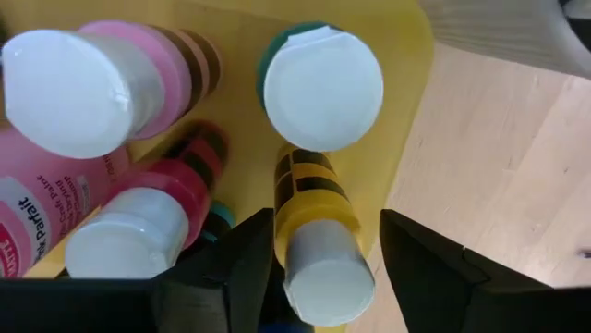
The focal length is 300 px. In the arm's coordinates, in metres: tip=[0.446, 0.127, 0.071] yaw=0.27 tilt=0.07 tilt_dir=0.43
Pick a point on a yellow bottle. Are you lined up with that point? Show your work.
Yellow bottle: pixel (319, 242)
Going straight down, the gripper lands at: (325, 221)
Error right in the image ≈ -0.005 m
Error up in the image ≈ 0.004 m
Image right, in the arm's axes = (cos(yaw), sin(yaw)) = (cos(0.27), sin(0.27)) = (0.964, 0.267)
Image up, in the arm's axes = (-sin(yaw), cos(yaw)) = (-0.267, 0.964)
Move = error right × image right + error up × image up = -0.005 × (0.964, 0.267) + 0.004 × (-0.267, 0.964) = (-0.006, 0.003) m
New position = tip + move = (0.446, 0.127) + (-0.006, 0.003) = (0.440, 0.130) m
Length of the move = √((-0.006)² + 0.003²) = 0.007 m
Lined up (within 0.02 m)? 0.007 < 0.02, so yes
